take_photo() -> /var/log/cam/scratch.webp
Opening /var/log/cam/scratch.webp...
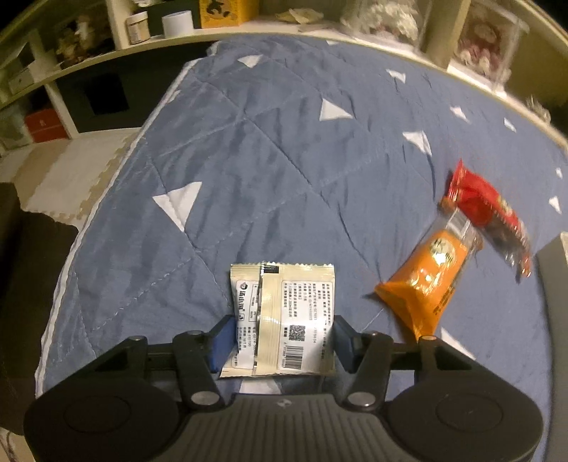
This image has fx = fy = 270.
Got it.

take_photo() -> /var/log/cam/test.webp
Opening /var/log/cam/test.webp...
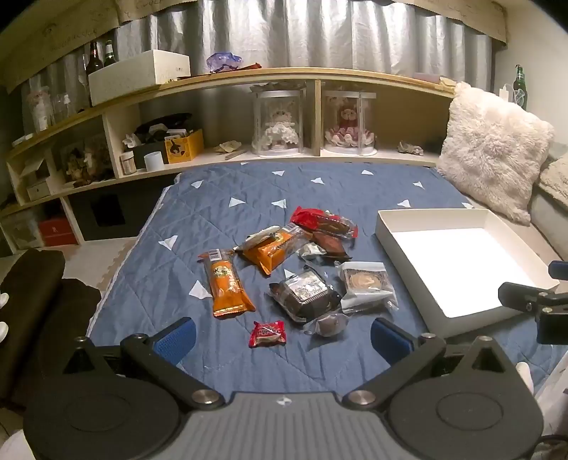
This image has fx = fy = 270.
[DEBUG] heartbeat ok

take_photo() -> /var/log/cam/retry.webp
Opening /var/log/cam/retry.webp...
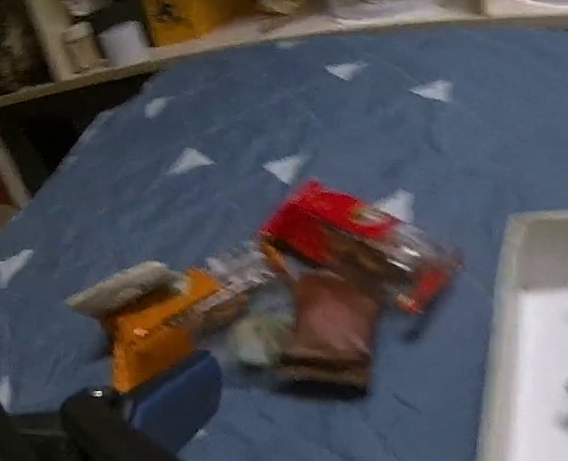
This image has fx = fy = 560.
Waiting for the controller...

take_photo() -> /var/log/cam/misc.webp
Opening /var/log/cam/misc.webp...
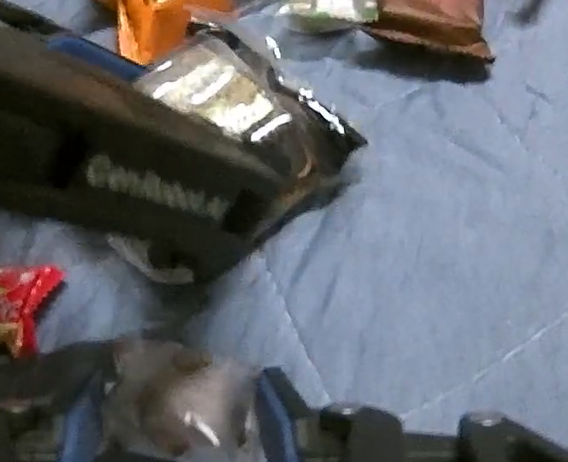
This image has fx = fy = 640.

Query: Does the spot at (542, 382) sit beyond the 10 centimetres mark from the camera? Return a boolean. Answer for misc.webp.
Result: true
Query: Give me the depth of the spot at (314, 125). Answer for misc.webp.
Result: 19.2 centimetres
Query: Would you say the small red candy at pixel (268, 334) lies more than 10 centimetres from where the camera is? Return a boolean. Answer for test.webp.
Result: true
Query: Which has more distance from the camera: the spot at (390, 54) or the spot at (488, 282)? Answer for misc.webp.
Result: the spot at (390, 54)
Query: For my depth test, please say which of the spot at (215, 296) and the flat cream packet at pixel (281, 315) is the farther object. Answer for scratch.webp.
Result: the spot at (215, 296)
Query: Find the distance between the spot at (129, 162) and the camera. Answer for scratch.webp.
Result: 20.4 centimetres
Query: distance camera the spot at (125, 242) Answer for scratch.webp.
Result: 16.5 centimetres
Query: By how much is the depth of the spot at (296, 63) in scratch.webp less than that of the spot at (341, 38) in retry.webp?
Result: 32.3 centimetres
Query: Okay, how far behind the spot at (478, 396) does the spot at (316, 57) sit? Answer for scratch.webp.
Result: 25.0 centimetres
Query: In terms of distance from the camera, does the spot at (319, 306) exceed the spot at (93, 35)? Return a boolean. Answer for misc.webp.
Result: false
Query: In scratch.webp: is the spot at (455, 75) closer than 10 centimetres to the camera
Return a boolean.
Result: false
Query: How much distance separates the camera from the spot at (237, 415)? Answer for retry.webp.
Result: 29.1 centimetres
